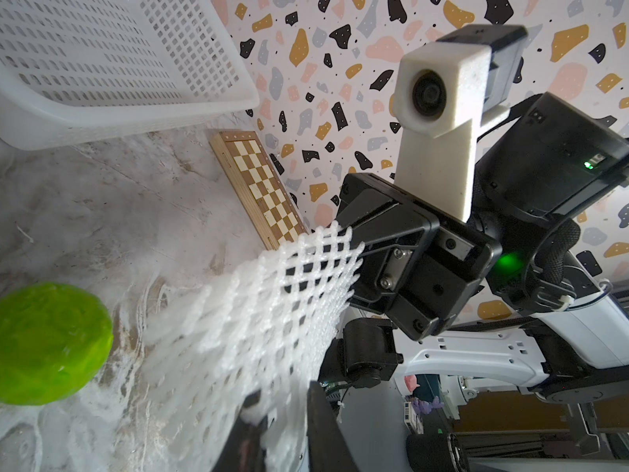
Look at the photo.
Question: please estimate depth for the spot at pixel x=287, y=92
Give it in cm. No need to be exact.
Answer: 62 centimeters

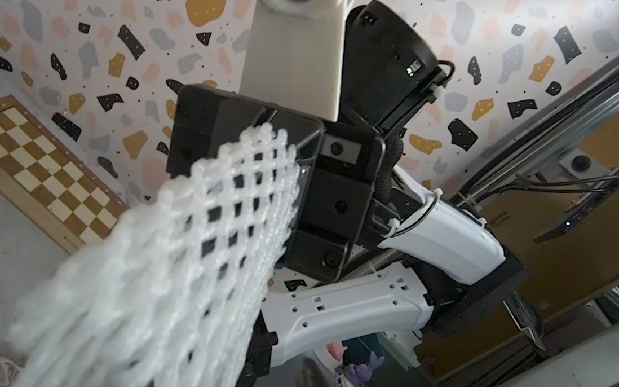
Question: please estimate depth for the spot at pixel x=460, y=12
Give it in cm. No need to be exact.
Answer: 64 centimeters

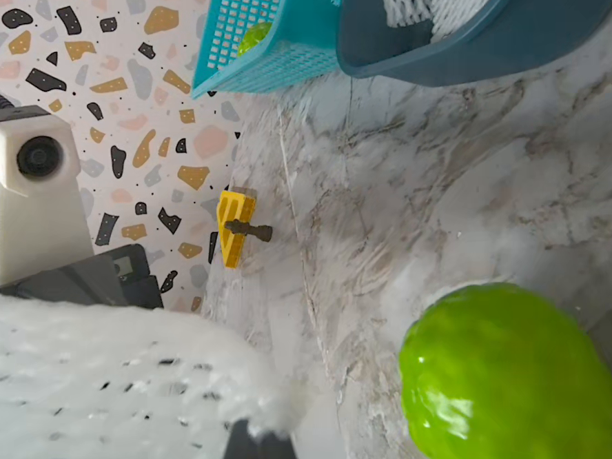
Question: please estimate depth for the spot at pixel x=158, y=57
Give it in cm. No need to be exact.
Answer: 74 centimeters

